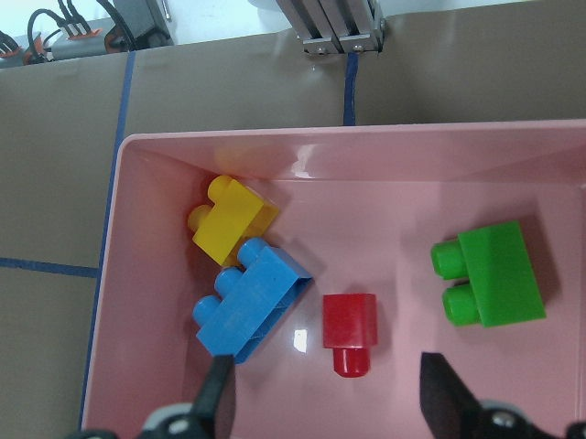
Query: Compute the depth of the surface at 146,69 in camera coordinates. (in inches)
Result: 17.7 inches
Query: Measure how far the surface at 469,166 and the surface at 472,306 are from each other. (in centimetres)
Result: 9.2 centimetres
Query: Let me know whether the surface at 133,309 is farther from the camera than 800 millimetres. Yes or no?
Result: no
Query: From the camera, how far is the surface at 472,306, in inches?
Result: 10.9 inches
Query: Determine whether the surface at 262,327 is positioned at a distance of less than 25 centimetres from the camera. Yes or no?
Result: no
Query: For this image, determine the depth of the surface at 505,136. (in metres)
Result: 0.230 metres
